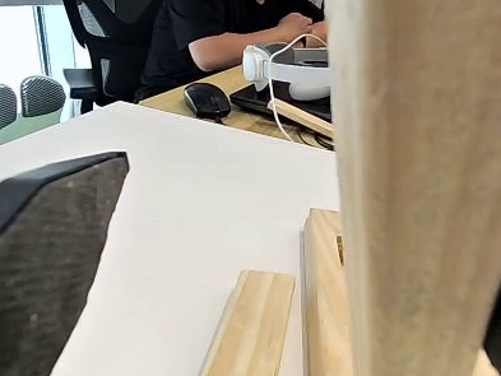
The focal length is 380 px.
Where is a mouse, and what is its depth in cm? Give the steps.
Pixel: (207, 100)
Endpoints: (185, 101), (228, 101)
Size in the image = 228 - 185 = 43 px
Real size: about 6.4 cm
Depth = focal length * real size / size in the image = 380 * 6.4 / 43 = 56.6 cm
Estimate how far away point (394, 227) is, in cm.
5.1
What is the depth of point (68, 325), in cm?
7.2
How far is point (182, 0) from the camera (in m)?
0.968
